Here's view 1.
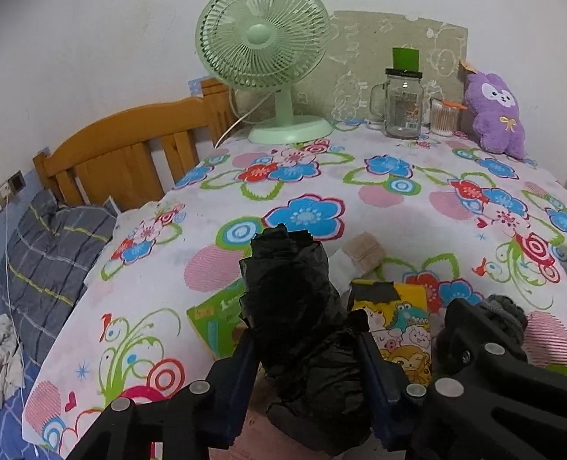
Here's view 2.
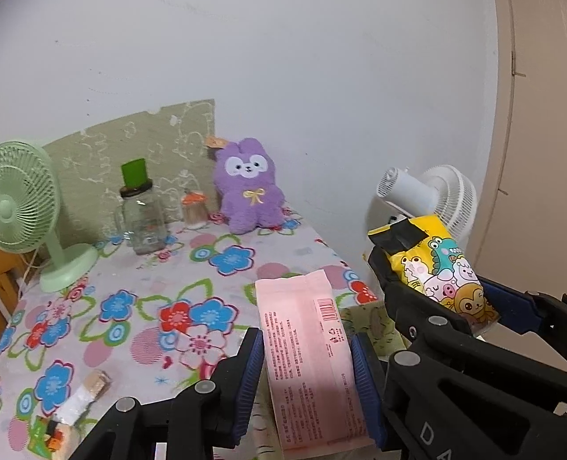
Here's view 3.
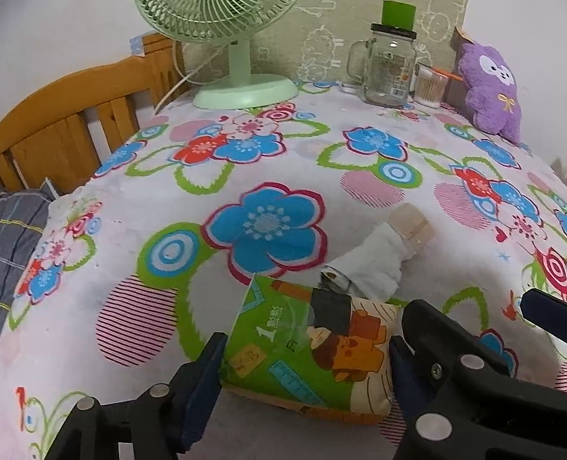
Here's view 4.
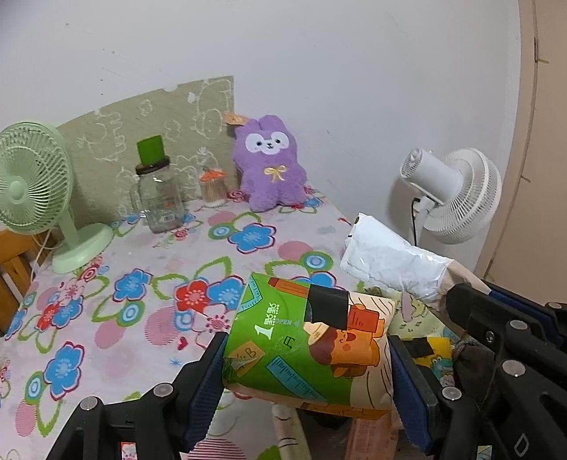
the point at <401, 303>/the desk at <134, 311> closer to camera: The point at <401, 303>.
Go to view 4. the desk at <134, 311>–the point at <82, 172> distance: 43 cm.
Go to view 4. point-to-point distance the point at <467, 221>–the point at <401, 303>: 49 cm.
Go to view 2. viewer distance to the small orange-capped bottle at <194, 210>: 57 cm.
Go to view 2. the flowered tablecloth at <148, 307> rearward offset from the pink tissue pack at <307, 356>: 26 cm.
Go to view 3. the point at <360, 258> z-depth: 14 cm.
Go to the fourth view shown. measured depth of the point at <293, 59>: 55 cm.
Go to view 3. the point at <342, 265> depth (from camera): 13 cm.
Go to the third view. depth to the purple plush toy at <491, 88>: 34 cm.
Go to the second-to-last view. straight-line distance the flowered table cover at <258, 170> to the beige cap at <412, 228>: 14 cm.
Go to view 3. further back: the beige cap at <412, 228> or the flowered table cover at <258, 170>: The flowered table cover.
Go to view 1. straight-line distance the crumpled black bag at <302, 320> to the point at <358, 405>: 4 cm.
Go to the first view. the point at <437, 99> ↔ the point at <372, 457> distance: 69 cm.
